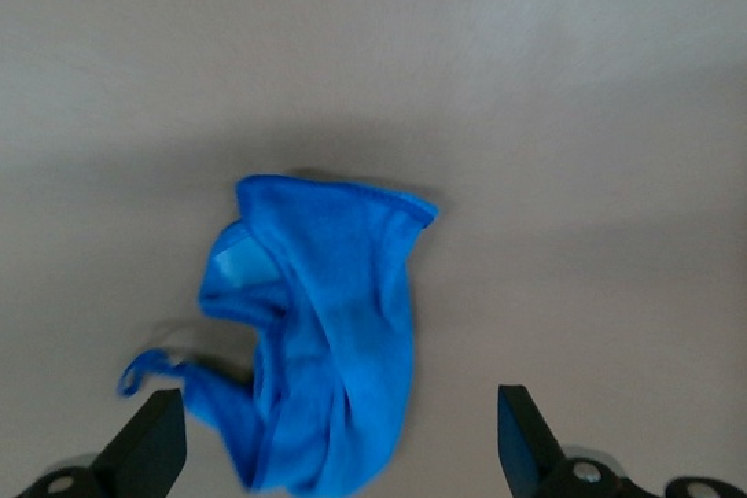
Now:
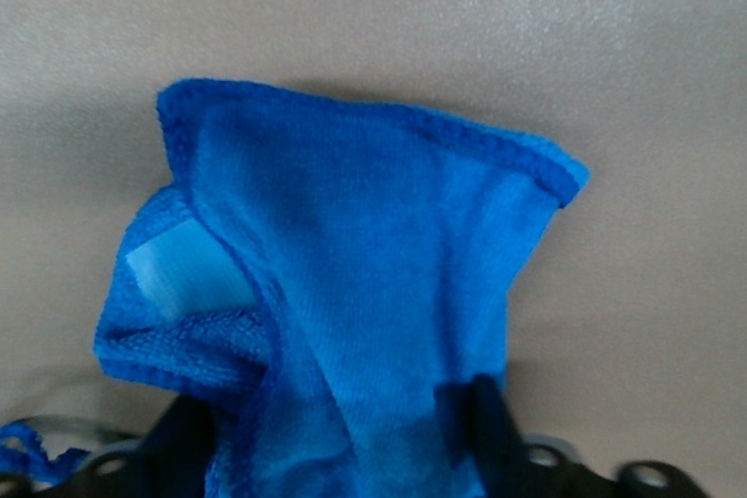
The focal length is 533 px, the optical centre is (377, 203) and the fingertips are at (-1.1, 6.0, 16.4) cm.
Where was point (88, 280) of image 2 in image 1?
[189, 272]
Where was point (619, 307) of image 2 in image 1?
[464, 274]
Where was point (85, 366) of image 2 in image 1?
[187, 319]
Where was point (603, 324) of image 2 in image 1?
[457, 282]
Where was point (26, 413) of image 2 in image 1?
[155, 346]
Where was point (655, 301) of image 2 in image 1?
[482, 270]
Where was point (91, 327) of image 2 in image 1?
[192, 296]
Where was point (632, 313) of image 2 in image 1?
[471, 276]
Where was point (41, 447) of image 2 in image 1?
[168, 360]
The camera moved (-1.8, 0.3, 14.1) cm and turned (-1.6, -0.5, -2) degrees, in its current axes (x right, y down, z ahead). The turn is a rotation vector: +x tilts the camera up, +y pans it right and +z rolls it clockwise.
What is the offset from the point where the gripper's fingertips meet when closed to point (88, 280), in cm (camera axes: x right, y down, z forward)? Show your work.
Same point in image 1: (189, 272)
Lens distortion: small
Without the rotation = (189, 272) rotated by (1.6, 0.5, 2) degrees = (193, 250)
Shift in x = 193 - 88 = 105 px
Pixels from centre = 193 - 377 = -184 px
Depth = (focal length * move right - pixels from centre * move ahead) / shift = (533 * (-1.8) - (-184) * 14.1) / 105 = (-959.4 - (-2594.4)) / 105 = 1635 / 105 = 15.6 cm
Right of the camera = (x - centre x) * depth / focal length = (88 - 377) * 15.6 / 533 = -8.5 cm
Down from the camera = (y - centre y) * depth / focal length = (280 - 203) * 15.6 / 533 = 2.3 cm
Offset = (right, down, depth) - fingertips = (-8.5, 2.3, 15.6) - (-1.1, 6.0, 16.4) = (-7.4, -3.7, -0.8) cm
Would closing now pinch that exact spot? no
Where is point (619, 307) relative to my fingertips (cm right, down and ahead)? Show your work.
Same point in image 1: (464, 274)
Lens distortion: small
Without the rotation = (464, 274) rotated by (1.6, 0.5, 2) degrees = (466, 262)
Shift in x = 466 - 619 = -153 px
Pixels from centre = 466 - 377 = 89 px
Depth = (focal length * move right - pixels from centre * move ahead) / shift = (533 * (-1.8) - 89 * 14.1) / (-153) = (-959.4 - 1254.9) / (-153) = -2214.3 / (-153) = 14.5 cm
Right of the camera = (x - centre x) * depth / focal length = (619 - 377) * 14.5 / 533 = 6.6 cm
Down from the camera = (y - centre y) * depth / focal length = (307 - 203) * 14.5 / 533 = 2.8 cm
Offset = (right, down, depth) - fingertips = (6.6, 2.8, 14.5) - (-1.1, 6.0, 16.4) = (7.7, -3.2, -1.9) cm
Would closing now pinch that exact spot? no
